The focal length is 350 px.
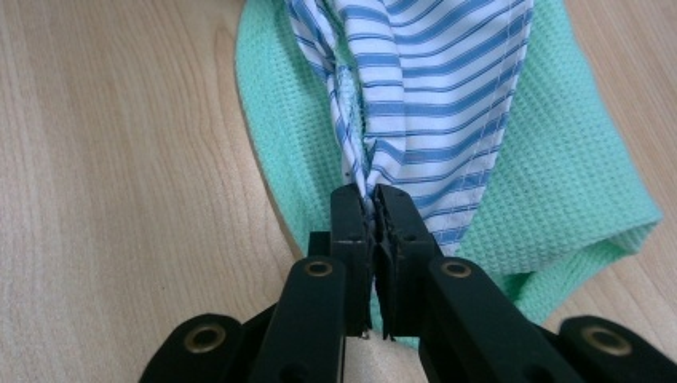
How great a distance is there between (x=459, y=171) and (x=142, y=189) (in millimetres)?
102

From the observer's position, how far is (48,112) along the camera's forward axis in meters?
0.113

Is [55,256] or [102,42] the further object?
[102,42]

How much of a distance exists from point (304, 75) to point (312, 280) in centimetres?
7.7

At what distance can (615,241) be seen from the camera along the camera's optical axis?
122mm

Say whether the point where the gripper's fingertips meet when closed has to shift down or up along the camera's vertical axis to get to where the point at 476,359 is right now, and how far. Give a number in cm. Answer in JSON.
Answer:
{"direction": "down", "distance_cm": 1.8}

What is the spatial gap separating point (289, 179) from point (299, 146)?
0.014 m

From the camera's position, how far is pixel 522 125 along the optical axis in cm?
11.1

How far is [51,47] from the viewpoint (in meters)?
0.118

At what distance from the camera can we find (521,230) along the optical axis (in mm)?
105

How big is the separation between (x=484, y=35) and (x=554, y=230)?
70 millimetres

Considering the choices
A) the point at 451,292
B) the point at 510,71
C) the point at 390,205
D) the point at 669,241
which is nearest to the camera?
the point at 451,292

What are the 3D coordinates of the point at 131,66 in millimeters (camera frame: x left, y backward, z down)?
(73, -122, -44)

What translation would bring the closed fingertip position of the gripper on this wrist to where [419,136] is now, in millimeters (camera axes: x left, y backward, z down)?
(-18, -1, -24)

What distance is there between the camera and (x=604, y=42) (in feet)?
0.574

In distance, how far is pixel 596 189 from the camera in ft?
0.391

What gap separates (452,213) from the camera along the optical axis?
0.105 metres

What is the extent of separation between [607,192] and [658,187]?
2.59 inches

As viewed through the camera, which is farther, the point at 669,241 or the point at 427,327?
the point at 669,241

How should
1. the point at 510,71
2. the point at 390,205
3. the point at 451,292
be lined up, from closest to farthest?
the point at 451,292, the point at 390,205, the point at 510,71

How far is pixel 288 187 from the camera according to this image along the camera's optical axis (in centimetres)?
12.2

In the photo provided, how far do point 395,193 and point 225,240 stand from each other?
0.058 meters

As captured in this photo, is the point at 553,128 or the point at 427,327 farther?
the point at 553,128

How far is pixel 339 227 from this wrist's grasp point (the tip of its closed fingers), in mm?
34

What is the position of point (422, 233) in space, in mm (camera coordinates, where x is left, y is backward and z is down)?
(-18, -76, 9)

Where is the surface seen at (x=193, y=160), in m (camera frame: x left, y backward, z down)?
(0.049, -0.118, -0.010)

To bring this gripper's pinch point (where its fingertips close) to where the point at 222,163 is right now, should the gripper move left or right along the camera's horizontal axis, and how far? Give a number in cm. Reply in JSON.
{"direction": "left", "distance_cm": 4.9}
